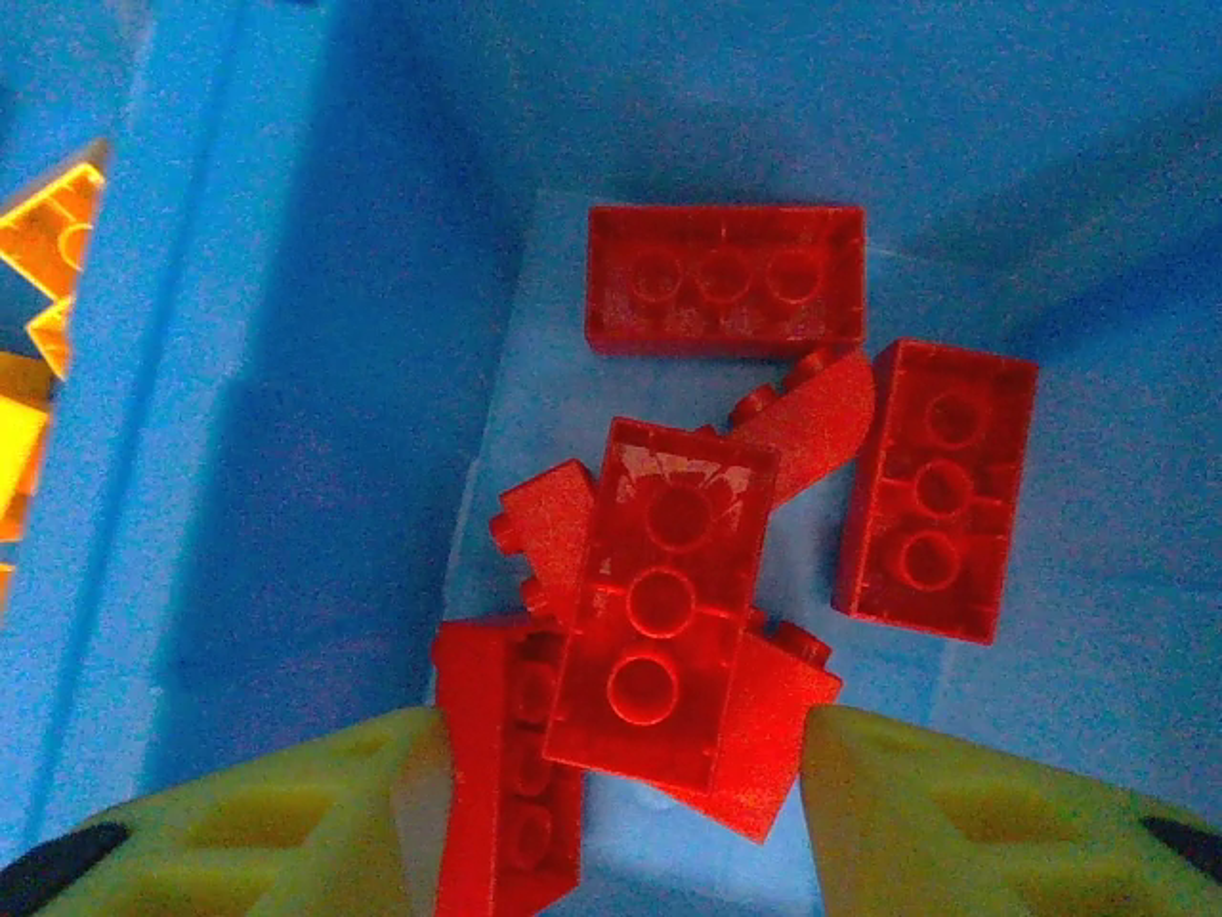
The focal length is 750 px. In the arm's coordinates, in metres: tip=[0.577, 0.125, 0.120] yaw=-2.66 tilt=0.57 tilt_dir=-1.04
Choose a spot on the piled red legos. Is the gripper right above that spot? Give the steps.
Piled red legos: at (659, 602)
Going straight down, the gripper lands at: (633, 682)
Error right in the image ≈ 0.006 m
Error up in the image ≈ 0.015 m
Image right, in the arm's axes = (cos(yaw), sin(yaw)) = (cos(-2.66), sin(-2.66)) = (-0.886, -0.463)
Image up, in the arm's axes = (-sin(yaw), cos(yaw)) = (0.463, -0.886)
Move = error right × image right + error up × image up = 0.006 × (-0.886, -0.463) + 0.015 × (0.463, -0.886) = (0.002, -0.016) m
Target = tip + move = (0.577, 0.125) + (0.002, -0.016) = (0.579, 0.109) m
Length of the move = √(0.002² + (-0.016)²) = 0.016 m
Lined up (within 0.02 m)? 0.016 < 0.02, so yes
